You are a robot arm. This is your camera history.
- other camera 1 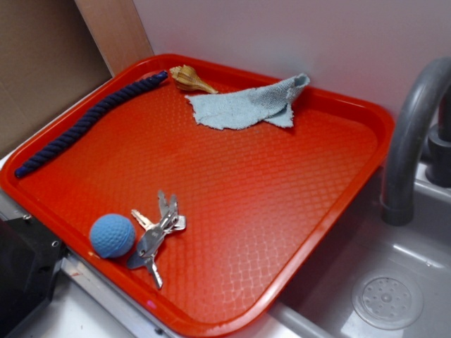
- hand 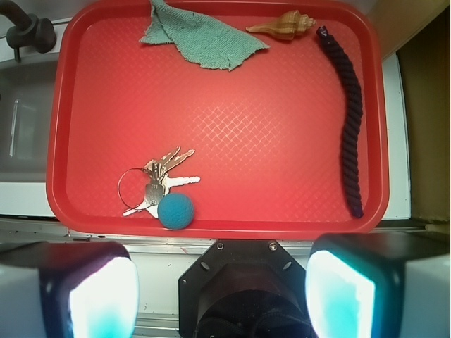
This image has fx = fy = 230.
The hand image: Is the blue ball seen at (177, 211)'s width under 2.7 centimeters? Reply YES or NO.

NO

